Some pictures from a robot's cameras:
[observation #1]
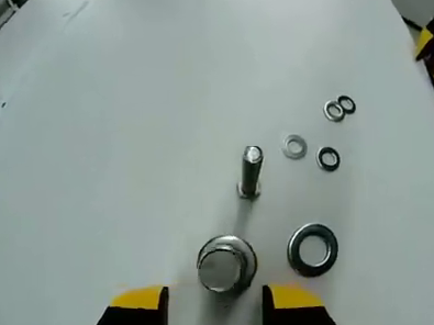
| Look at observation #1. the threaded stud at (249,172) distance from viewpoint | 0.116 metres |
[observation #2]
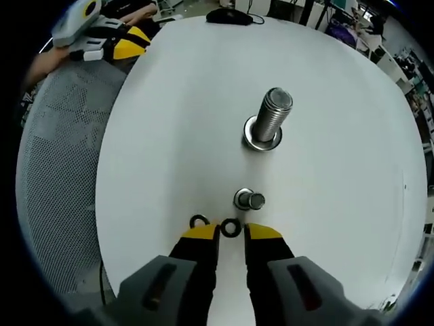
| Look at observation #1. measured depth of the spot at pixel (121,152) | 0.183 metres |
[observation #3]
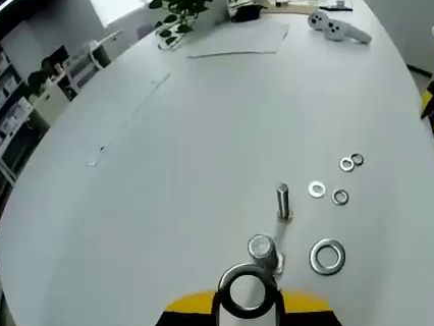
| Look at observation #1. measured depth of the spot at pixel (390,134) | 0.168 metres |
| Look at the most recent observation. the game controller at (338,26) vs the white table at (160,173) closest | the white table |
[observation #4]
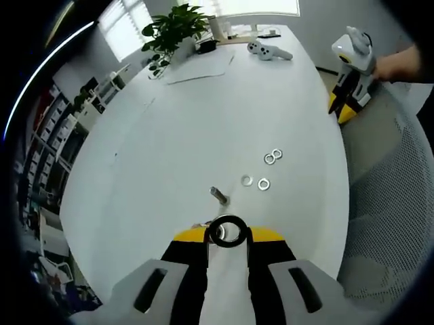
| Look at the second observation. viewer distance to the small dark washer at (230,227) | 0.129 metres |
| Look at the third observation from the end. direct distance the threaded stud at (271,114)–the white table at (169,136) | 0.113 metres |
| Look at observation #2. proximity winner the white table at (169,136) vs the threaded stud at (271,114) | the threaded stud |
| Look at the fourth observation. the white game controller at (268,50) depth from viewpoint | 0.390 metres |
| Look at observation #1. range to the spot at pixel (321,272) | 0.135 metres |
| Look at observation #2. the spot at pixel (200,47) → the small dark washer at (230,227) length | 0.282 metres |
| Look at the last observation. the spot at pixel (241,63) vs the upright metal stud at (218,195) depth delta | 0.255 metres |
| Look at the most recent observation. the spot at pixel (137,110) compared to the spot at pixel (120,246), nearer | the spot at pixel (120,246) |
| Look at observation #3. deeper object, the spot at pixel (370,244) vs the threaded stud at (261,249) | the spot at pixel (370,244) |
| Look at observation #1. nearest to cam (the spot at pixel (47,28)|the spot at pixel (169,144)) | the spot at pixel (169,144) |
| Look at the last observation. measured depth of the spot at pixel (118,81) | 1.830 metres |
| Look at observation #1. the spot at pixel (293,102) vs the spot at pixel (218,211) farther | the spot at pixel (293,102) |
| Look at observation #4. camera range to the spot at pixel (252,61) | 0.430 metres |
